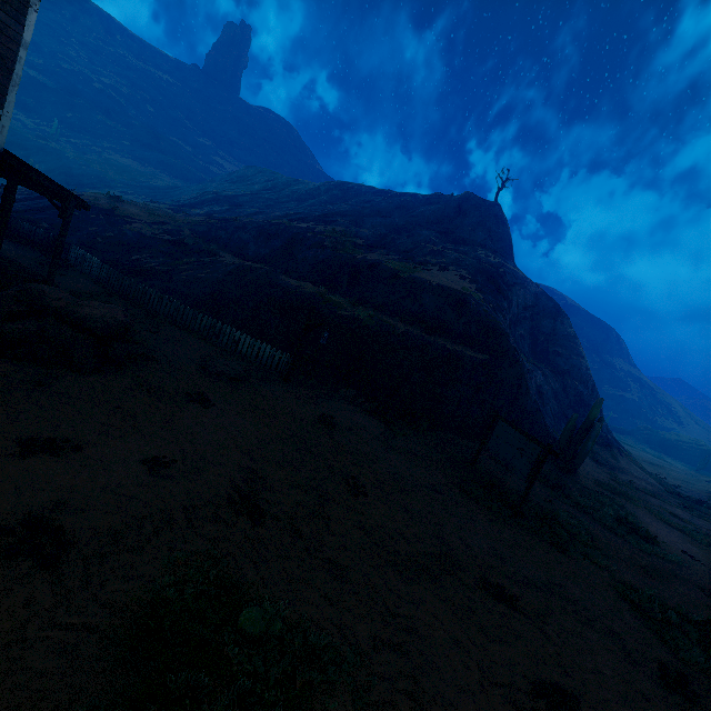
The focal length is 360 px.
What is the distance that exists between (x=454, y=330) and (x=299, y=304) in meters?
8.49

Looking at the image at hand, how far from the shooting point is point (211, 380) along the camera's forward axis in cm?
1107

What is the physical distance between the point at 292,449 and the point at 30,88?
117147mm

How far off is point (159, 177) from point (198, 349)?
84033mm

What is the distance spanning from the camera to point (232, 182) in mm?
64812

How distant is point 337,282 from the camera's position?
74.6ft

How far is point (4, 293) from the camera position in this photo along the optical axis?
8.25 meters

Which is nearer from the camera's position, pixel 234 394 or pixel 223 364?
pixel 234 394

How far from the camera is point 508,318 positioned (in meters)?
27.0

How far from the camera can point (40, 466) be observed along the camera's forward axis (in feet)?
16.5

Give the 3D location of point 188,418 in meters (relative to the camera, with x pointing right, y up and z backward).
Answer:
(-3.82, -1.44, -8.13)

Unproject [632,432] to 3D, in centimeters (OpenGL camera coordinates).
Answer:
(6018, -1676, -7719)

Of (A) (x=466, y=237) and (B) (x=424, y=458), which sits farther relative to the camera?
(A) (x=466, y=237)

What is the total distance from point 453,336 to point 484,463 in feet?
24.7

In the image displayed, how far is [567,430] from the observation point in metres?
17.9

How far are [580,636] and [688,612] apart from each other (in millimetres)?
4857

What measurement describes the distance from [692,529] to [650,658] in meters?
15.0

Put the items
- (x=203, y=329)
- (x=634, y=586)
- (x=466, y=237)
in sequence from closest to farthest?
(x=634, y=586)
(x=203, y=329)
(x=466, y=237)

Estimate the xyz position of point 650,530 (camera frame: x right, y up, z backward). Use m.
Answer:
(11.72, -6.95, -14.12)

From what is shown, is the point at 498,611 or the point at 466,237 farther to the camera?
the point at 466,237

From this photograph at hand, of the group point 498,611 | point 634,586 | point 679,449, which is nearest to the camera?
point 498,611

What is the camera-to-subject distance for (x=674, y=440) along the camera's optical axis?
69.6 m

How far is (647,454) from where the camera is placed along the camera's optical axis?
168 ft
